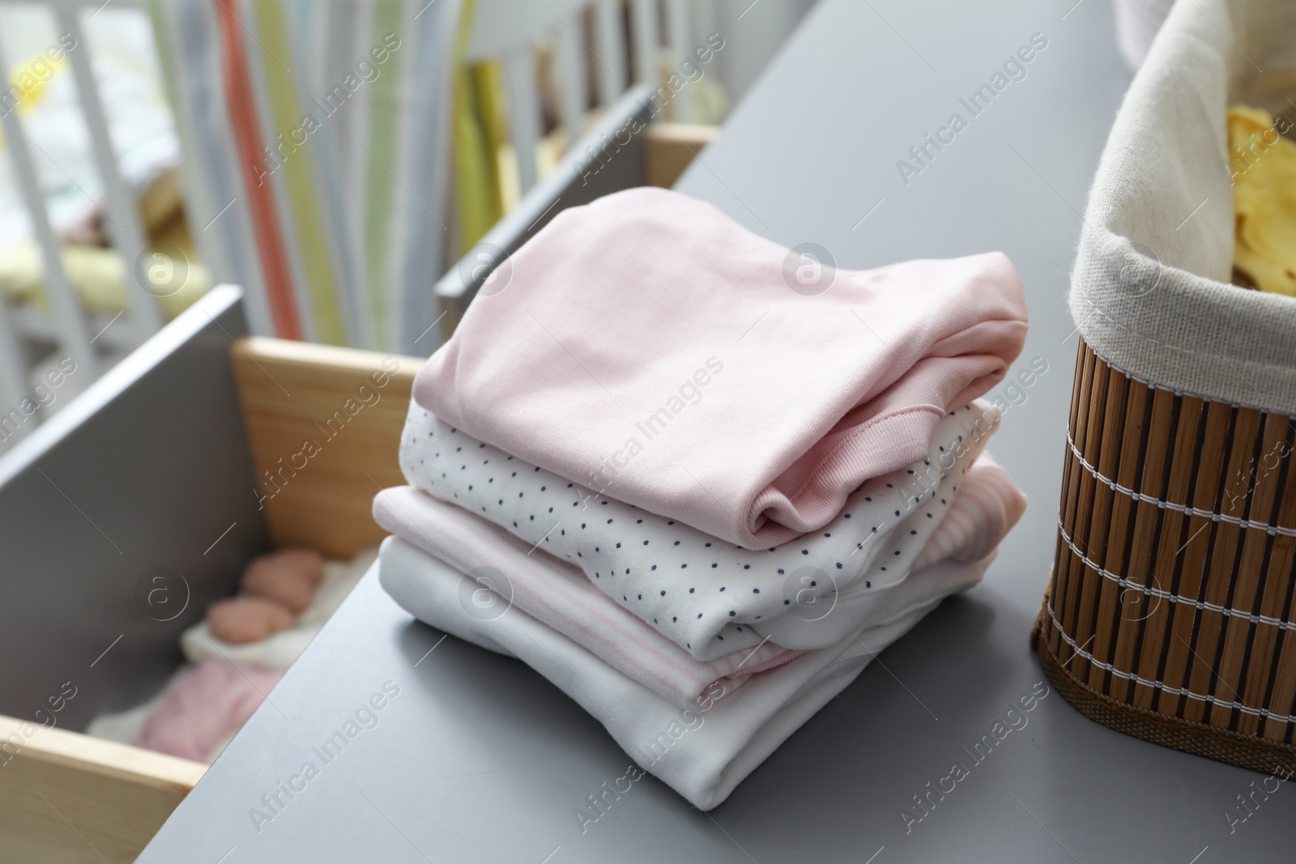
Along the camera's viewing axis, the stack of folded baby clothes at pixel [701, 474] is 58 cm out.
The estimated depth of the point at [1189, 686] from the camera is 60 cm.
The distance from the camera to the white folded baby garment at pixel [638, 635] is 60 cm.
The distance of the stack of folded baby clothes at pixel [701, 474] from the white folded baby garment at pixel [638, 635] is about 6 cm.
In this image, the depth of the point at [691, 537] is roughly 59 cm.
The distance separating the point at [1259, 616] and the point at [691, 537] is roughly 19 cm.
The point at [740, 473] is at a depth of 57 cm.
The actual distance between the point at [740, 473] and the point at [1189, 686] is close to 17 cm.
